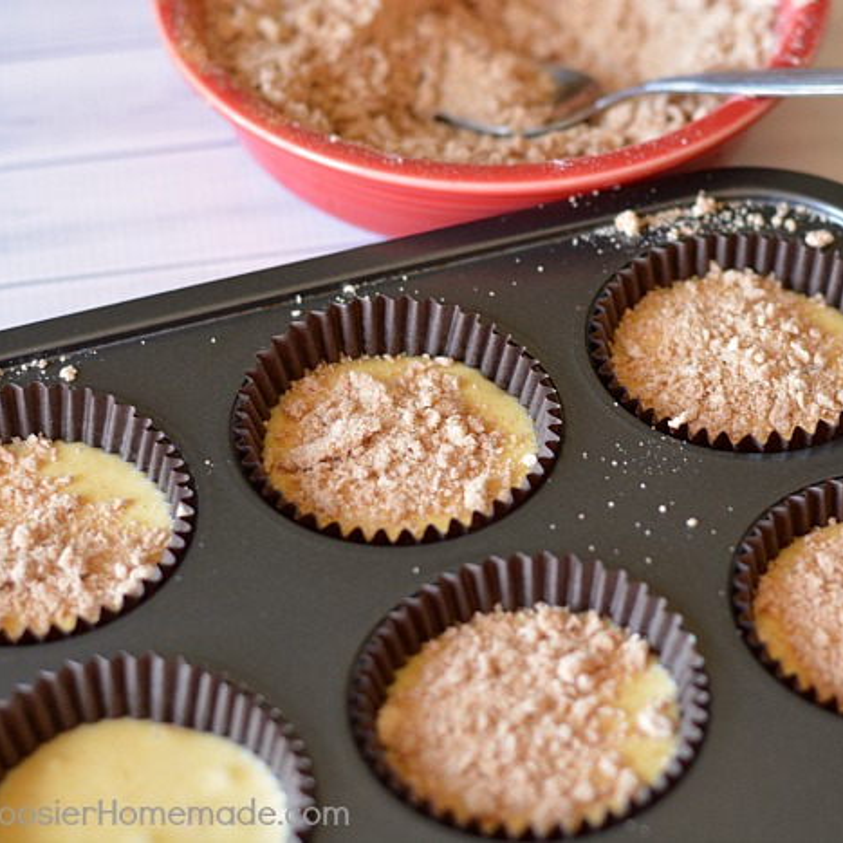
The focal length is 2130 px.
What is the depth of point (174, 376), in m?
0.47
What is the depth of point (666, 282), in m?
0.51
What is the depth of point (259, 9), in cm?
53.9
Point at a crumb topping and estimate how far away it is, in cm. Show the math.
Pixel: (529, 721)
Endpoints: (378, 728), (674, 710)
Span in pixels = √((674 − 378)² + (728 − 710)²) = 297 px
Actual span ≈ 6.0 cm
Distance = focal length × actual span ÷ span in pixels = 2130 × 6.0 ÷ 297 = 43.0 cm
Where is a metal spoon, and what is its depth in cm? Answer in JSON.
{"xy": [744, 83], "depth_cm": 51.2}
